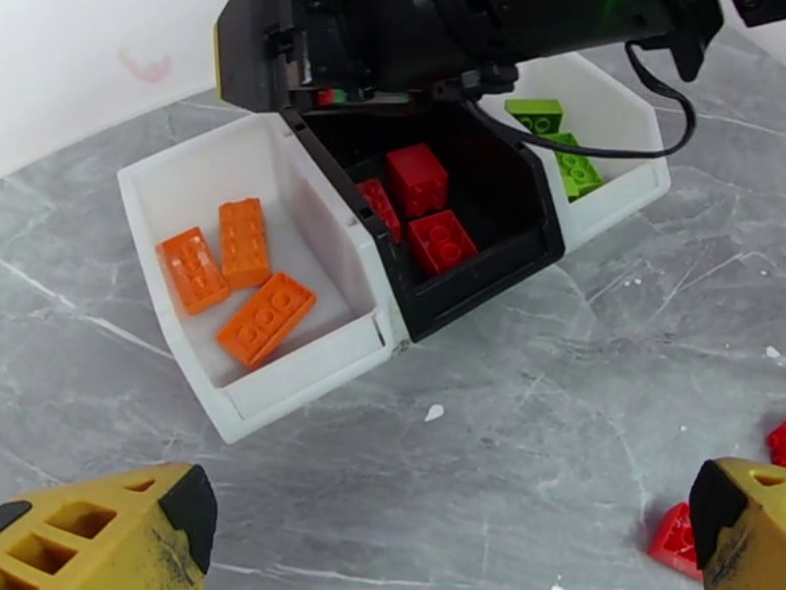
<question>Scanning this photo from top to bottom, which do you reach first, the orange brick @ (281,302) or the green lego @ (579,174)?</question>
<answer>the green lego</answer>
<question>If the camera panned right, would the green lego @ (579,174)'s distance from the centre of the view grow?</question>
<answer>no</answer>
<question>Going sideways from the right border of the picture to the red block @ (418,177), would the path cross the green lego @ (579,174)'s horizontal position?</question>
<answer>yes</answer>
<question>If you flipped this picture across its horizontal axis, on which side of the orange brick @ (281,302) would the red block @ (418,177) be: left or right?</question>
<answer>right</answer>
